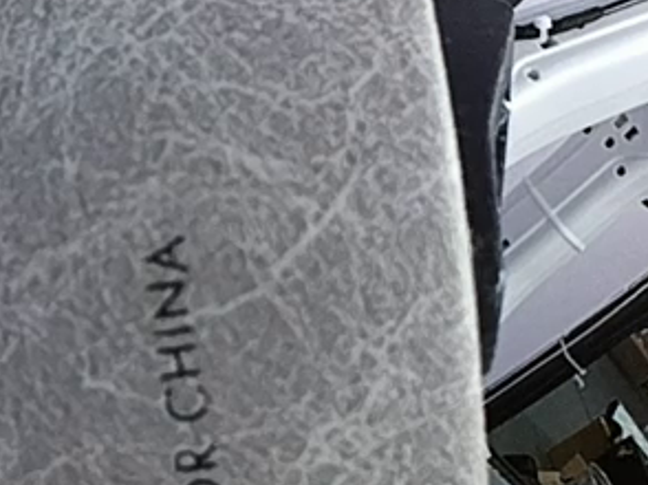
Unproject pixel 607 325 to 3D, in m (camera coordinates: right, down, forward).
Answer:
(0.300, 0.086, 0.761)

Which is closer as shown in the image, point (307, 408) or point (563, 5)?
point (307, 408)

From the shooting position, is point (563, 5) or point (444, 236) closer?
point (444, 236)

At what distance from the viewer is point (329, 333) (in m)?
0.076

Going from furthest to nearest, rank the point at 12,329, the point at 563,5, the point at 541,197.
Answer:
the point at 541,197, the point at 563,5, the point at 12,329

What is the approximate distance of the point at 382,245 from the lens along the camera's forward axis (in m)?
0.077

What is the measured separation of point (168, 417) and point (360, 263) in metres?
0.025

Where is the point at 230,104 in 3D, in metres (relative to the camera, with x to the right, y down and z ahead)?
(-0.009, -0.014, 0.074)

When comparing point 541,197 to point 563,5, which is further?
point 541,197

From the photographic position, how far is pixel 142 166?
7.3cm

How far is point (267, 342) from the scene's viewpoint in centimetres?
7.5

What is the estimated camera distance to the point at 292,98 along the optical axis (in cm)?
7.5

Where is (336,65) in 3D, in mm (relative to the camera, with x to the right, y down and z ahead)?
(1, -18, 76)

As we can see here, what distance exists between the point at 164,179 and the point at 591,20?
303 millimetres

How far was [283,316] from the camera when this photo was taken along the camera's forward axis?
75 millimetres

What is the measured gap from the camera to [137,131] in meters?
0.073

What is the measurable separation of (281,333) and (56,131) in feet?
0.100

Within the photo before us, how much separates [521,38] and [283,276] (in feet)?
0.891

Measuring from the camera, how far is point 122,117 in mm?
73

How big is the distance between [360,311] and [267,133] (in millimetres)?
20

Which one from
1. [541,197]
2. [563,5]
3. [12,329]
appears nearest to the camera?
[12,329]

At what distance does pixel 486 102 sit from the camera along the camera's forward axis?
0.126 metres
